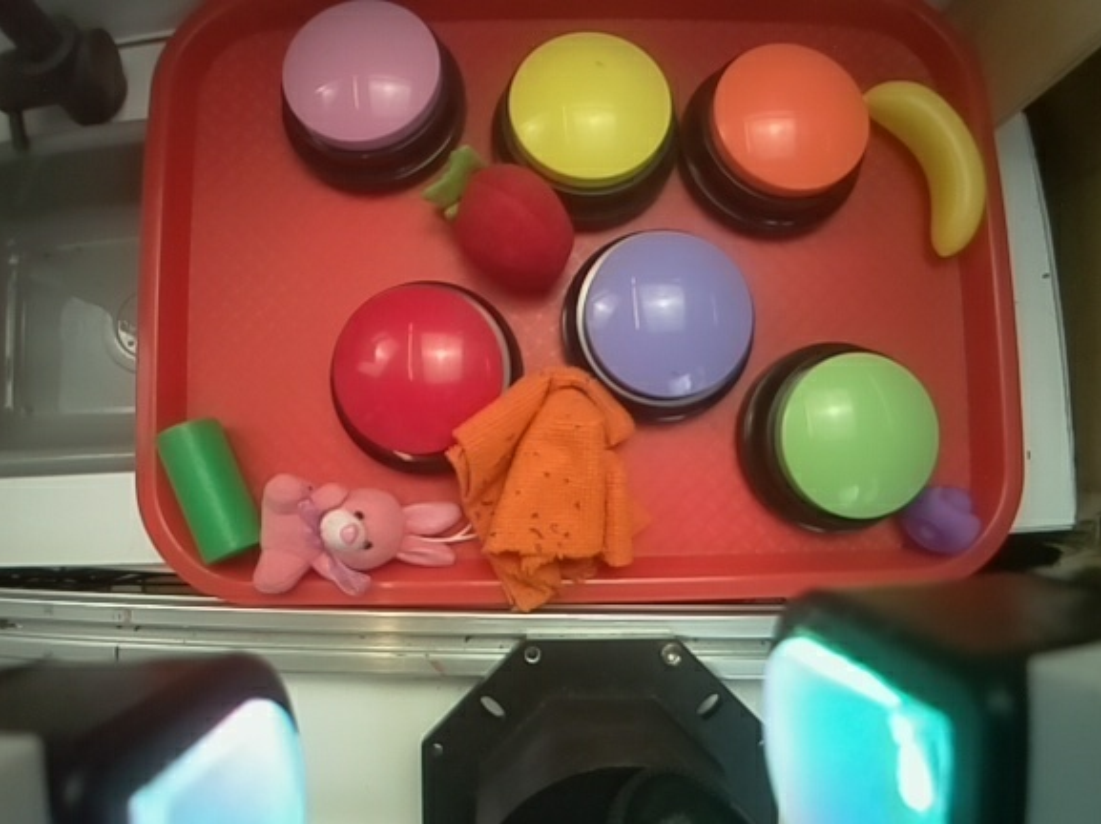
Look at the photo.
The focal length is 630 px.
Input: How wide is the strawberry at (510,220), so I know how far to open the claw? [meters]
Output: 0.044 m.
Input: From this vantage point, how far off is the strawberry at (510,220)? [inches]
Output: 10.0 in.
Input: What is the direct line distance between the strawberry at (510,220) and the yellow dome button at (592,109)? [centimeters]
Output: 6.1 cm.
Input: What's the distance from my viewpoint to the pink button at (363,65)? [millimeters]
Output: 265 mm.
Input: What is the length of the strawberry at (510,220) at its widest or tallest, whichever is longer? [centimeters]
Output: 6.5 cm.
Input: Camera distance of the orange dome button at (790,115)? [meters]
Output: 0.264 m.
